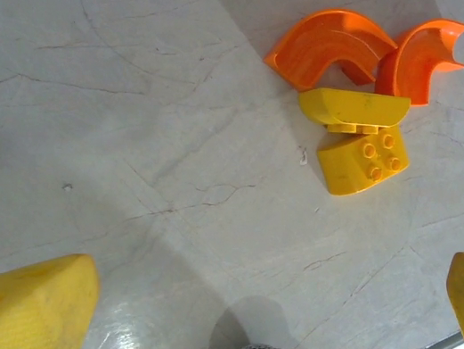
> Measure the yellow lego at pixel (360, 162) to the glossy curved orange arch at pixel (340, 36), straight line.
~8.0 centimetres
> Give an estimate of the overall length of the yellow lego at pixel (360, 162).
~5.8 centimetres
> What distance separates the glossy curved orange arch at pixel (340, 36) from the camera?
~22.0 centimetres
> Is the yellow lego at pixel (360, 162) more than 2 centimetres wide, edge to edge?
Yes
